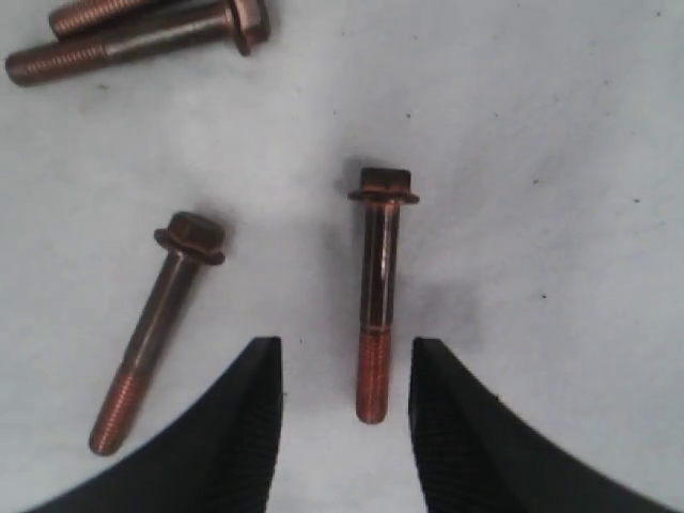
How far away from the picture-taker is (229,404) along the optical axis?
8.6cm

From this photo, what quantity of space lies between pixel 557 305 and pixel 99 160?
141 millimetres

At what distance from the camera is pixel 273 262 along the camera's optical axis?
0.156m

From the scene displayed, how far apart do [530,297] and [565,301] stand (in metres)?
0.011

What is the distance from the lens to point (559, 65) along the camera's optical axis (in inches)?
6.14

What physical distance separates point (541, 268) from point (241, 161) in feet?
0.312

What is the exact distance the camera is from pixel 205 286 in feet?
0.512

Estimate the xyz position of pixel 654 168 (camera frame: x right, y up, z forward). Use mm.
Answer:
(93, 20, 159)

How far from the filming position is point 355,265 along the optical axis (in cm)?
15.8

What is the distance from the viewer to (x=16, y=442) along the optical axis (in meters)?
0.157

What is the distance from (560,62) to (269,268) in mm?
105

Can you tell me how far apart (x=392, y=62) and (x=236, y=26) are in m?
0.045

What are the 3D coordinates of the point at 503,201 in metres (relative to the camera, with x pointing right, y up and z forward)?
(0.048, 0.010, 0.158)

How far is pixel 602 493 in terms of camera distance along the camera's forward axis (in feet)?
0.208

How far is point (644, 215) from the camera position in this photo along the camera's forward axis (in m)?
0.160

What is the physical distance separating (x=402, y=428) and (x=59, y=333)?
0.345 feet

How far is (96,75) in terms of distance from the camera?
15.0 centimetres

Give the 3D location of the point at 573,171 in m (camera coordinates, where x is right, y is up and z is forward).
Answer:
(0.069, 0.019, 0.158)
